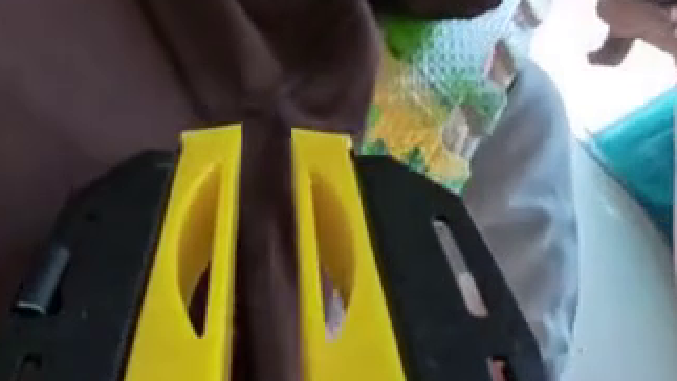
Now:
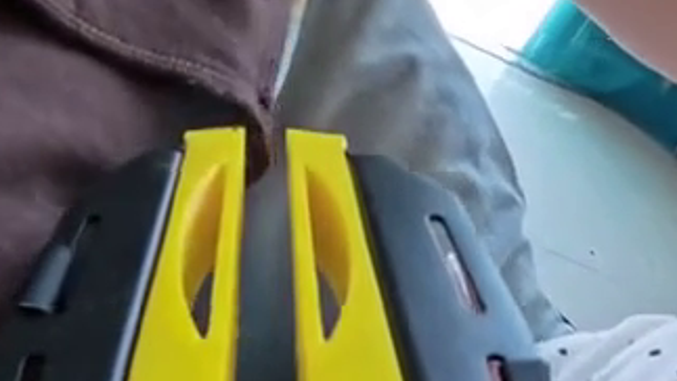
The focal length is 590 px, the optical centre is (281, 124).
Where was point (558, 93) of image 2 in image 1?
[610, 185]
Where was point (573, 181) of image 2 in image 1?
[591, 274]
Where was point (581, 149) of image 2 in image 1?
[610, 247]
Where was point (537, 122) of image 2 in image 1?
[582, 207]
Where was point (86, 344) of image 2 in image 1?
on the gripper
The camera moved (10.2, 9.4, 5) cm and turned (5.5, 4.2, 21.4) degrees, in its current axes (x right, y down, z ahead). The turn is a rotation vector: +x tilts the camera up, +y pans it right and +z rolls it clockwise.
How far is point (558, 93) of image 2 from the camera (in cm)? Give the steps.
Match in image 1: (610, 185)
Lens distortion: too large to triangulate
Depth by eye ≈ 198.8 cm
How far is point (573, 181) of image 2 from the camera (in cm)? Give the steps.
Match in image 1: (591, 274)
Lens distortion: too large to triangulate
Depth by eye ≈ 165.6 cm
